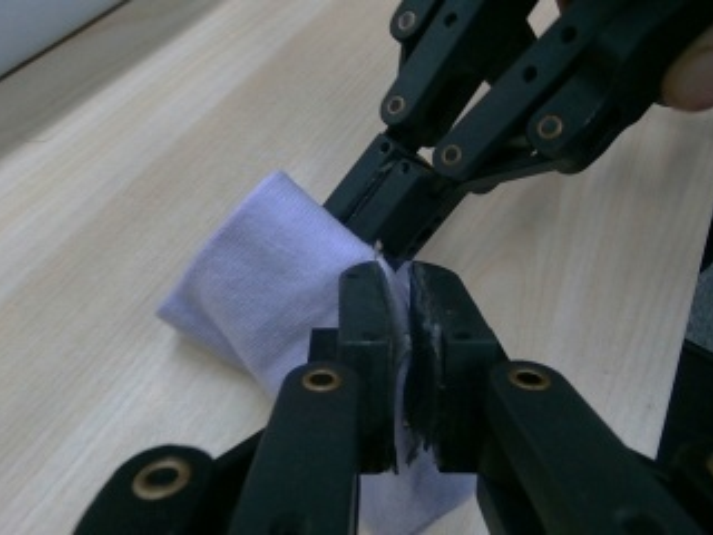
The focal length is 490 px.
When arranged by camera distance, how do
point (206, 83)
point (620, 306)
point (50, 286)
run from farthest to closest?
point (206, 83) → point (620, 306) → point (50, 286)

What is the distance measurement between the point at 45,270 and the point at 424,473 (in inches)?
5.08

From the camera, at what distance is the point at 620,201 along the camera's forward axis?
0.197m

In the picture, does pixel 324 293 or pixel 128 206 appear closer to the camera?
pixel 324 293

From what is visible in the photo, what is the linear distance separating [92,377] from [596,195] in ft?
0.634

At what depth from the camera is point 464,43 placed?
11.6 centimetres

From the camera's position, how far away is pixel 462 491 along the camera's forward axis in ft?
0.338

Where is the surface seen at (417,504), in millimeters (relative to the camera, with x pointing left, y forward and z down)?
(-13, 101, 50)

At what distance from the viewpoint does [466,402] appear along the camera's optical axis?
0.237 ft

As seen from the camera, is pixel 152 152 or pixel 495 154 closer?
pixel 495 154

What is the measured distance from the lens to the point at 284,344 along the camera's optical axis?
10.4 cm

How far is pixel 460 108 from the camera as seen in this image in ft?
0.422

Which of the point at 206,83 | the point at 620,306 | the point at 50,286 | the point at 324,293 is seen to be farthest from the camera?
the point at 206,83

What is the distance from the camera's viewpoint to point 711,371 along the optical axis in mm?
353

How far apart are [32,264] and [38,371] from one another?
0.117 feet

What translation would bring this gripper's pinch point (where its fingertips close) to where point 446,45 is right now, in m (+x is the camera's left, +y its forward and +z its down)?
(-0.012, 0.002, -0.061)

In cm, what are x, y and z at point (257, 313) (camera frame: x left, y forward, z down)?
(2.1, 10.2, 1.0)

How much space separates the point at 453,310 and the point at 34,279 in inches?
5.32

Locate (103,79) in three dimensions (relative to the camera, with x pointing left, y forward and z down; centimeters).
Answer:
(10.0, 19.1, -7.5)

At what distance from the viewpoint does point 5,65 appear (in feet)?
0.579

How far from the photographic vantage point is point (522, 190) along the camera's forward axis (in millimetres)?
192

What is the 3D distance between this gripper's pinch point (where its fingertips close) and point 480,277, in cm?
6.7

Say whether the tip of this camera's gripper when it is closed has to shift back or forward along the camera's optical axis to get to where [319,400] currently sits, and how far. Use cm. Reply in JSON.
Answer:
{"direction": "back", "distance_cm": 5.1}

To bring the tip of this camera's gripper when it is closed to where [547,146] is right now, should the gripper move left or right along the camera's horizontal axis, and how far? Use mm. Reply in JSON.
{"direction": "right", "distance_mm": 30}

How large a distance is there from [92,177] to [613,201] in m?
0.199

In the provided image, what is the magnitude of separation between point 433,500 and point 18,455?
107 millimetres

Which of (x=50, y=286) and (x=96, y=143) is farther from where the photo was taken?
(x=96, y=143)
